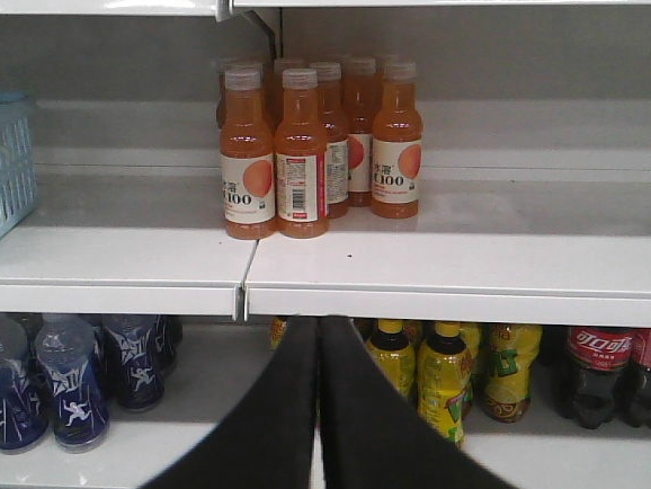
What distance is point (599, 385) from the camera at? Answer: I'd say 77.3 cm.
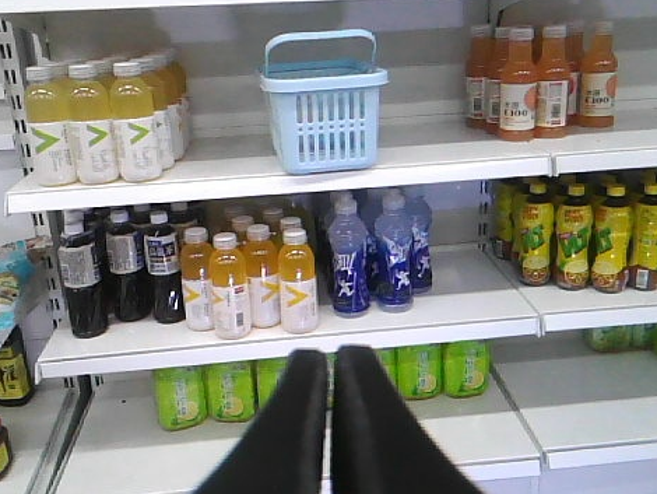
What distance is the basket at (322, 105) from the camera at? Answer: I'd say 105.0 cm.
